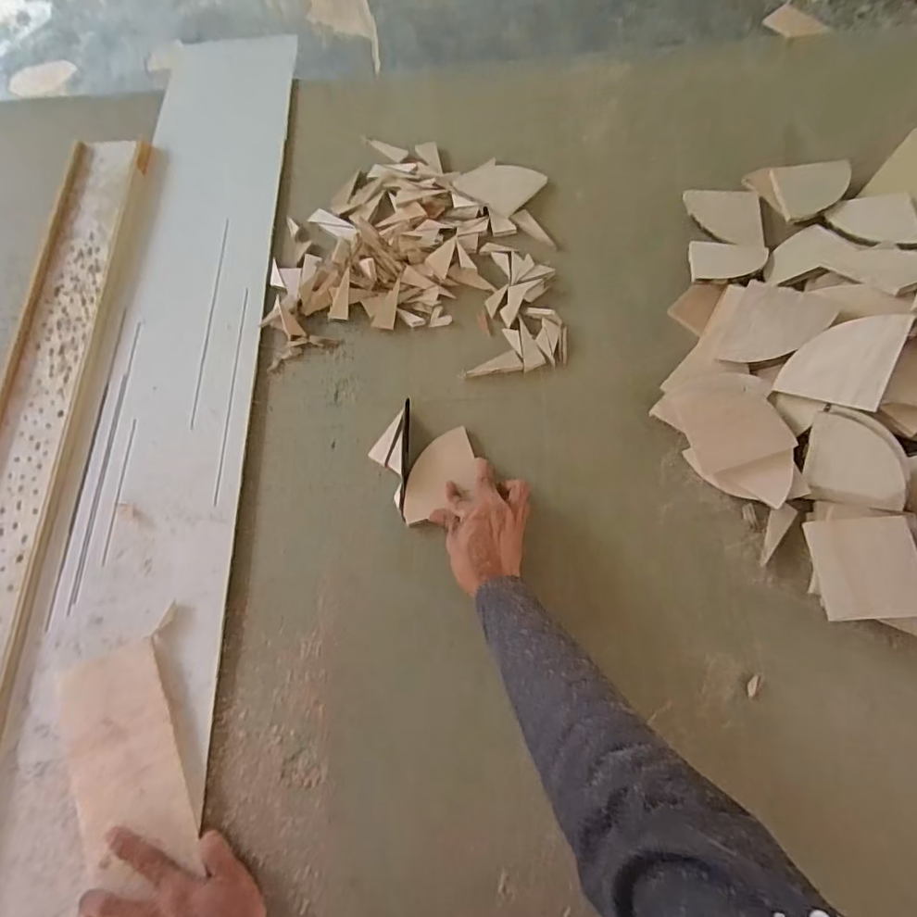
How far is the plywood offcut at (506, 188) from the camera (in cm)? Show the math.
Edge pixels: (452, 184), (547, 180)
Actual span ≈ 14.1 cm
Span in the image = √((547 − 452)² + (184 − 180)²) = 95 px
Focal length ≈ 520 px
Depth = focal length × actual span ÷ span in the image = 520 × 14.1 ÷ 95 = 77.2 cm
